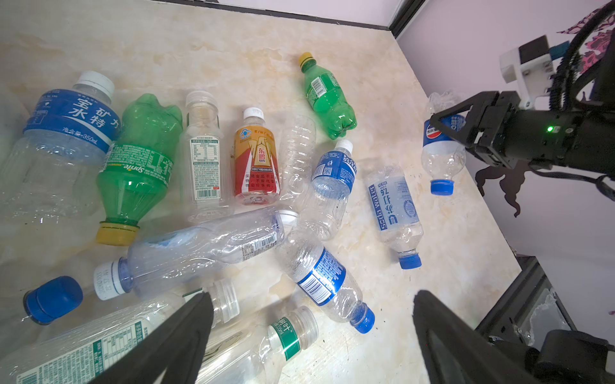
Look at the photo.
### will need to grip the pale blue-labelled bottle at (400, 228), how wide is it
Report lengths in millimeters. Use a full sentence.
The real-world width of the pale blue-labelled bottle at (400, 228) is close to 67 millimeters.

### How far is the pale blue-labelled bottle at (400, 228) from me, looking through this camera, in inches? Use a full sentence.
The estimated depth of the pale blue-labelled bottle at (400, 228) from the camera is 13.7 inches.

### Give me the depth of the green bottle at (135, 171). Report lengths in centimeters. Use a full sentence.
The green bottle at (135, 171) is at a depth of 21.9 centimeters.

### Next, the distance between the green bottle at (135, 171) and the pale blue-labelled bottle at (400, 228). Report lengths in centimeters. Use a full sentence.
Measured point to point, the green bottle at (135, 171) and the pale blue-labelled bottle at (400, 228) are 35.8 centimeters apart.

